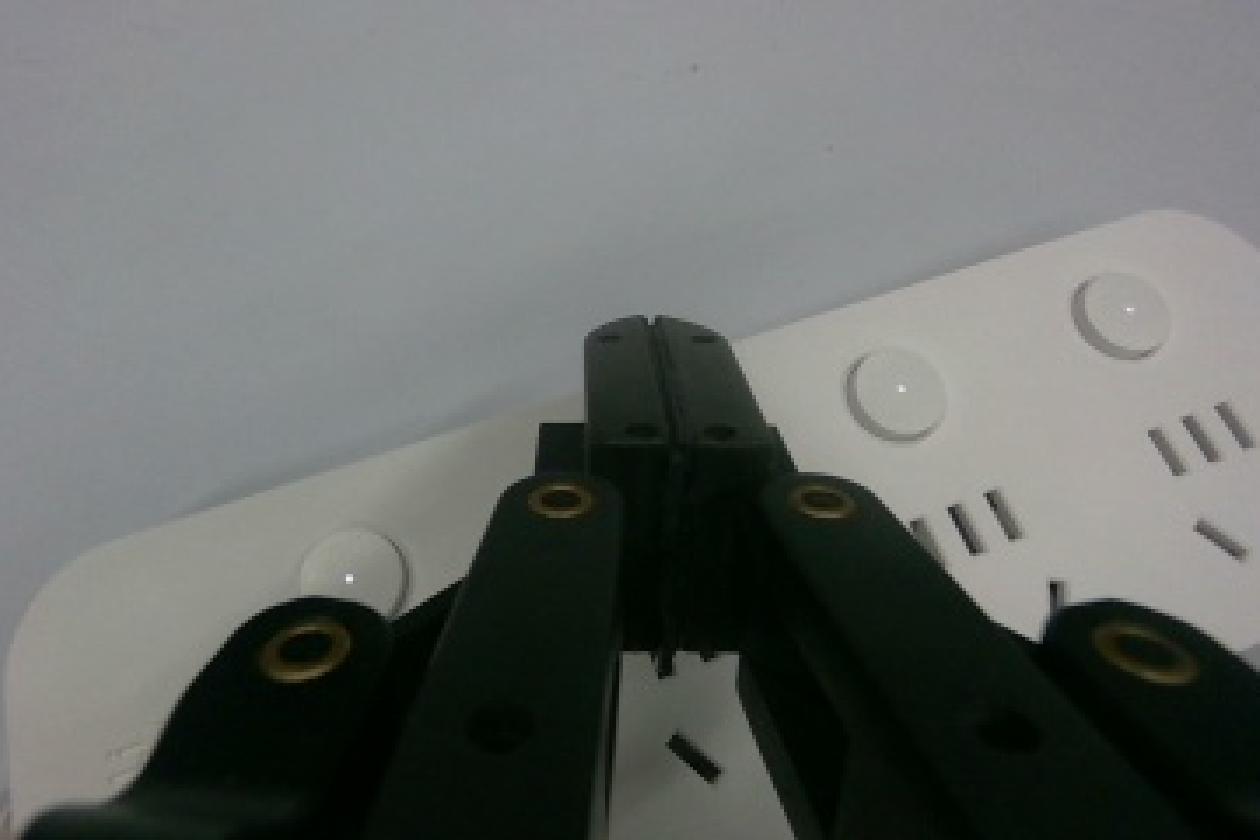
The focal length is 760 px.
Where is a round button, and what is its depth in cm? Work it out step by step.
Position in the image: (1121, 316)
Endpoints: (1087, 280), (1154, 347)
Size in pixels = √((1154 − 1087)² + (347 − 280)²) = 95 px
Real size ≈ 1.5 cm
Depth = focal length × real size ÷ size in pixels = 760 × 1.5 ÷ 95 = 12.0 cm
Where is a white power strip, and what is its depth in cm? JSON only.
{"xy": [1072, 397], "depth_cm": 11.8}
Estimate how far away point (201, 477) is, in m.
0.141
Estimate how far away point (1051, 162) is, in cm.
17.6
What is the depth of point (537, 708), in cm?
5.2
